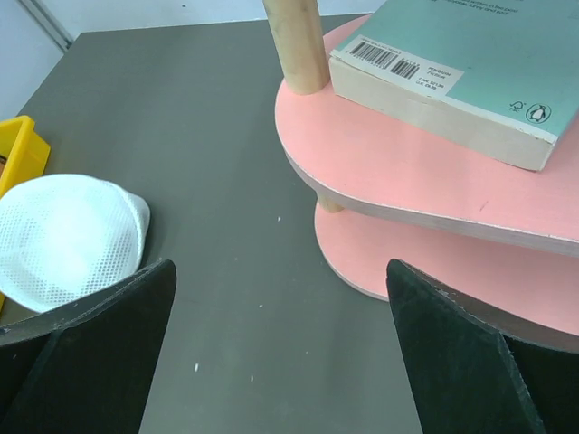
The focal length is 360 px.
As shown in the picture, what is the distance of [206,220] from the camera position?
17.73 inches

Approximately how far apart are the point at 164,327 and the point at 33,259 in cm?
32.5

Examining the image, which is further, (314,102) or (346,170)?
(314,102)

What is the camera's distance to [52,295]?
0.377 m

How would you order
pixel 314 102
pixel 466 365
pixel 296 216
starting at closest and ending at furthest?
1. pixel 466 365
2. pixel 314 102
3. pixel 296 216

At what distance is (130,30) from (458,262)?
77.6cm

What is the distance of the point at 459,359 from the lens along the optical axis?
8.9 cm

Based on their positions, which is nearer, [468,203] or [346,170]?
[468,203]

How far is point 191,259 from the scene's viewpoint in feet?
1.403

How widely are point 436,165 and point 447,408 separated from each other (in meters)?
0.132

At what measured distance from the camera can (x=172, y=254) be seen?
0.437 metres

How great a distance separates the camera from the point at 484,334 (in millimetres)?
77

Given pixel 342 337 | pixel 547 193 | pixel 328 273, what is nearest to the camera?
pixel 547 193

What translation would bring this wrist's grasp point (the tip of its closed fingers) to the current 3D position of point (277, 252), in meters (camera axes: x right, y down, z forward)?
(-0.010, 0.017, 0.257)

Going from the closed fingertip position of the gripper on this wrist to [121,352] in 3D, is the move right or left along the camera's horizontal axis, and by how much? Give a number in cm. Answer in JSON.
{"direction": "left", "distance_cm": 4.4}

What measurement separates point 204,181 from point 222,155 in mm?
46

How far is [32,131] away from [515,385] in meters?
0.674

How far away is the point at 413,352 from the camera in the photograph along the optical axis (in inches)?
4.69

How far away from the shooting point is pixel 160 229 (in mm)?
461

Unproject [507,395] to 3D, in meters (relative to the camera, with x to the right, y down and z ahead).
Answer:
(0.043, 0.035, 0.069)

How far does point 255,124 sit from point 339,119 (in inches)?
12.26

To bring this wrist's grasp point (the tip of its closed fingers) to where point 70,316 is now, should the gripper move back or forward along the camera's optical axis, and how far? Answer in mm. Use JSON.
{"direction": "back", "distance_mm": 63}

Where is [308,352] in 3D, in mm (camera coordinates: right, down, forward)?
(19, 129, 346)

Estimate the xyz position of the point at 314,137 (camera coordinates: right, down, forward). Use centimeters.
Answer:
(1.6, -5.1, 22.2)

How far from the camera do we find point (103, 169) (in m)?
0.541

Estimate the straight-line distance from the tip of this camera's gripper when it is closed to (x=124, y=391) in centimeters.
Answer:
7.1

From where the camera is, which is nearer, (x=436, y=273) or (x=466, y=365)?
(x=466, y=365)
